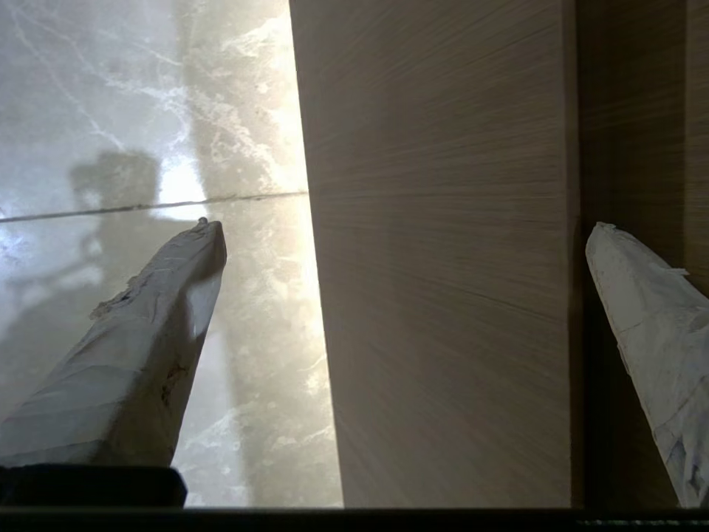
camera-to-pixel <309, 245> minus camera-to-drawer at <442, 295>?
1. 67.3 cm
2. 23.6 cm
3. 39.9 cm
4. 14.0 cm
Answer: 3
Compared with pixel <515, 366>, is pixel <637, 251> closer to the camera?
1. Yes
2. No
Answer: 1
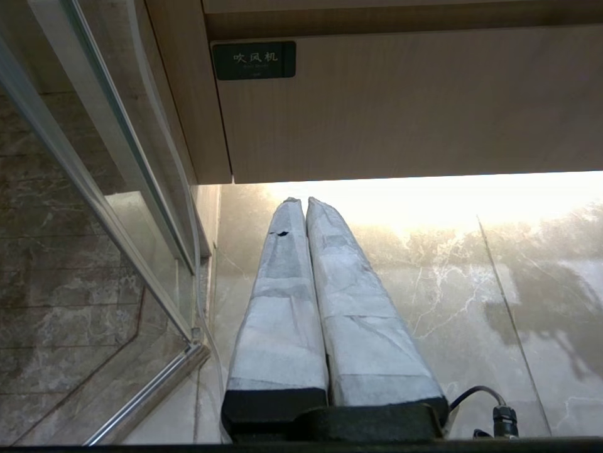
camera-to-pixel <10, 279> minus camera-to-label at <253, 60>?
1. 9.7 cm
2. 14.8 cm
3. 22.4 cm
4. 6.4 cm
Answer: 3
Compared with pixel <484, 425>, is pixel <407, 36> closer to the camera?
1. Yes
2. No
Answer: 1
